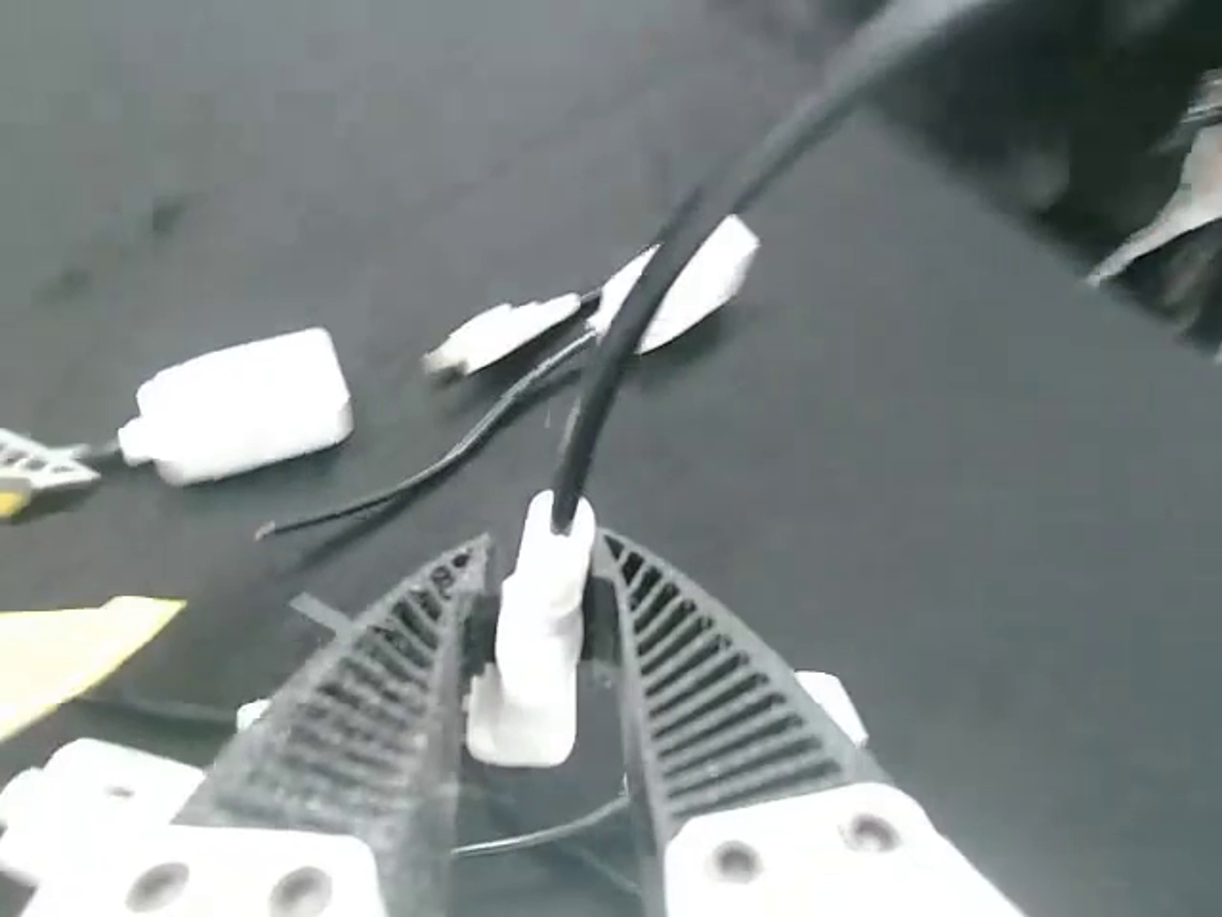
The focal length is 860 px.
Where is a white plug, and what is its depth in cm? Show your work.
Position in the image: (524, 702)
Opposite edges: (497, 625), (582, 634)
Apparent size = √((582 − 497)² + (634 − 625)²) = 85 px
Actual size ≈ 1.2 cm
Distance = focal length × actual size / apparent size = 860 × 1.2 / 85 = 12.1 cm
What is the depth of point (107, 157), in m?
0.32
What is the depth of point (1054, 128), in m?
0.43
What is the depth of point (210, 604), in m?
0.24
